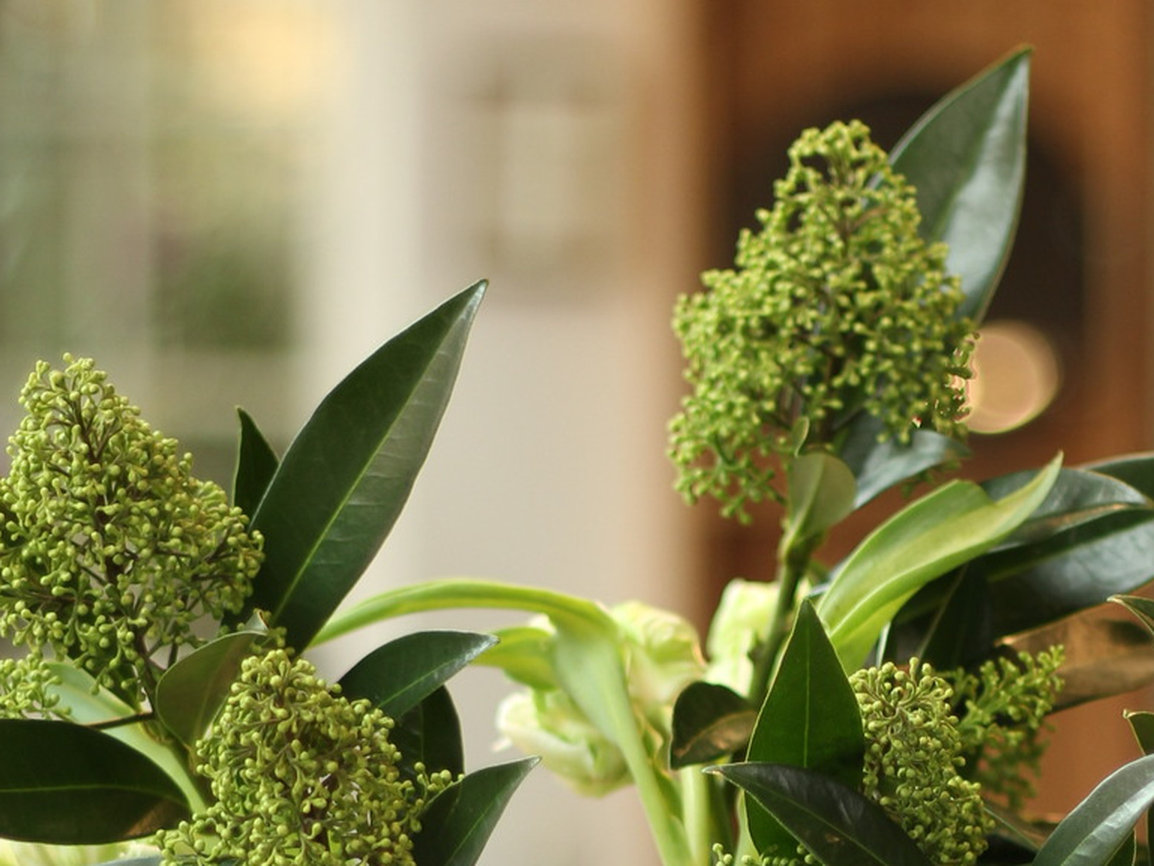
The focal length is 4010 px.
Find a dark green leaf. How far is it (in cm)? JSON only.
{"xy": [356, 469], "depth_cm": 90.8}
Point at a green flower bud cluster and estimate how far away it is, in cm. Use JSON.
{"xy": [817, 323], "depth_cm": 93.2}
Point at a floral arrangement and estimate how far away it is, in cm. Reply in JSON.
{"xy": [763, 859], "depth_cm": 88.6}
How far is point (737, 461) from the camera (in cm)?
94.8
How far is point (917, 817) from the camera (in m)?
0.881
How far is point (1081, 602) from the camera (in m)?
0.967
